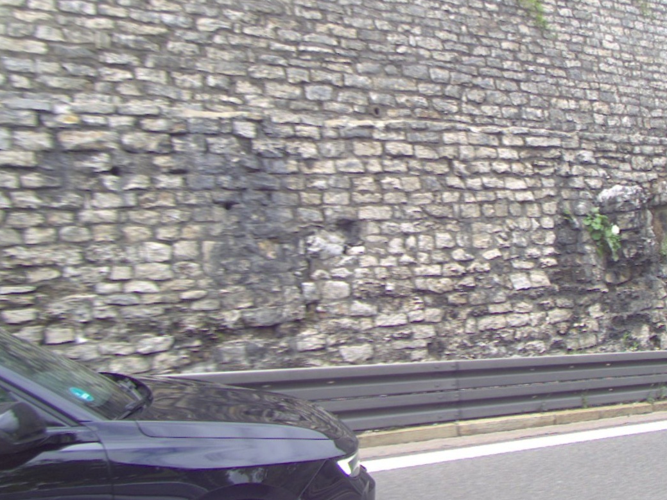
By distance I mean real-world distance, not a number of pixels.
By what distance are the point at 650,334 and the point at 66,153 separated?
8178mm

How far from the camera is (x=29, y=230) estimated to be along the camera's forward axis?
5925 mm

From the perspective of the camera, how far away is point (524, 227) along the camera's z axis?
8525mm

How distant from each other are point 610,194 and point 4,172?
783 centimetres

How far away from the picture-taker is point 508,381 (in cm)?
768

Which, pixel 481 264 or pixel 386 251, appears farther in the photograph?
pixel 481 264

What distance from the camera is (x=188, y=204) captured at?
6.59 m

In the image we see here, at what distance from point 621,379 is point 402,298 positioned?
10.5ft

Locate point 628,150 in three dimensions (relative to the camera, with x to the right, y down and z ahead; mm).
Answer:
(4779, -1557, 9962)

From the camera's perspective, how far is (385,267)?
7377 millimetres

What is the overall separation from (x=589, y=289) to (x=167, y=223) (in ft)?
19.1

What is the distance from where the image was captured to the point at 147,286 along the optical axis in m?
6.22

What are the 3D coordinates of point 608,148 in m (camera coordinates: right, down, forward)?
(4.32, -1.54, 9.66)

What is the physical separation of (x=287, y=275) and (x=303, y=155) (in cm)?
136

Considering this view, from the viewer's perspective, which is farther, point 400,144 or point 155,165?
point 400,144

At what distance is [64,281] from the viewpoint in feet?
19.4

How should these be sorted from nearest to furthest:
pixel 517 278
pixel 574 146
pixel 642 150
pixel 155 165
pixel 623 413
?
pixel 155 165
pixel 623 413
pixel 517 278
pixel 574 146
pixel 642 150

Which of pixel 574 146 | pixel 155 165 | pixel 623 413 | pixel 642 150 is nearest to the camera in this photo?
pixel 155 165

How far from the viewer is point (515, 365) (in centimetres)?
732

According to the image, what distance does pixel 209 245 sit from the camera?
657cm

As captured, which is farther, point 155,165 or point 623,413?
point 623,413

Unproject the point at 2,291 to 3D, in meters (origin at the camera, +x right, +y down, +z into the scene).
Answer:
(-2.85, 0.36, 5.78)

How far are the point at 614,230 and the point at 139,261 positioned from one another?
671 cm
